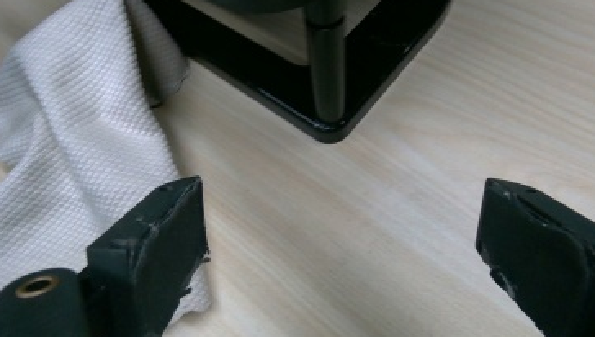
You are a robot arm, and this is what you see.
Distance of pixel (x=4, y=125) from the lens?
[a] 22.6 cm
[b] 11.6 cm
a

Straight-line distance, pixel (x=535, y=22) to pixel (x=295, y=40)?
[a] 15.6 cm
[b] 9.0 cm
a

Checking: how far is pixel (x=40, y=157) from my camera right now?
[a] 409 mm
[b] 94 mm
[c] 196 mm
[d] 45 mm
c

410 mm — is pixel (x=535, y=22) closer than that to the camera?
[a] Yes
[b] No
a

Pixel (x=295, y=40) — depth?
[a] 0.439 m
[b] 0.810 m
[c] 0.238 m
c

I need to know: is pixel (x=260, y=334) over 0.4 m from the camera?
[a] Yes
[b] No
b

